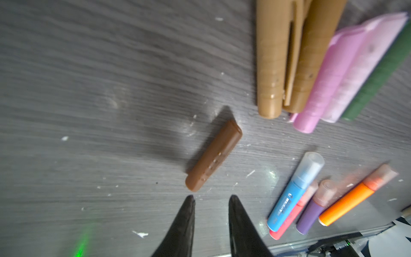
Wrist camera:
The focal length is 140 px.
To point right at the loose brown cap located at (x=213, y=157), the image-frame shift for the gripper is up.
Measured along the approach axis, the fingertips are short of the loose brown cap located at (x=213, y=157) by 1.3 cm.
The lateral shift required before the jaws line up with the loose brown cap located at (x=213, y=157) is 0.3 cm to the right.
